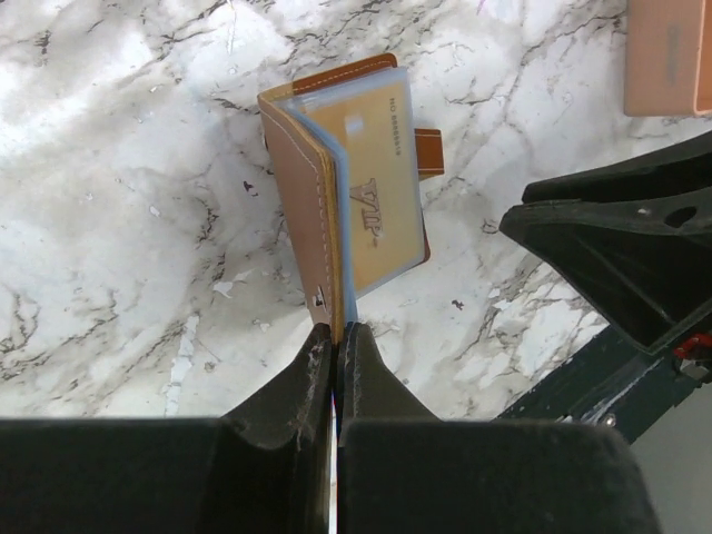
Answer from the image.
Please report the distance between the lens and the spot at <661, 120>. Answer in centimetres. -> Roughly 30.5 cm.
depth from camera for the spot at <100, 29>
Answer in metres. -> Roughly 0.174 m.
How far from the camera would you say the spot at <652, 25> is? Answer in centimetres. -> Roughly 26.0 cm.
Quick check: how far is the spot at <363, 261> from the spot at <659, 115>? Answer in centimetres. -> Roughly 19.8 cm.
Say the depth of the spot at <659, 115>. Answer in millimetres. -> Roughly 272 mm.
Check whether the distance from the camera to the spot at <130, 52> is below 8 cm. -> No.
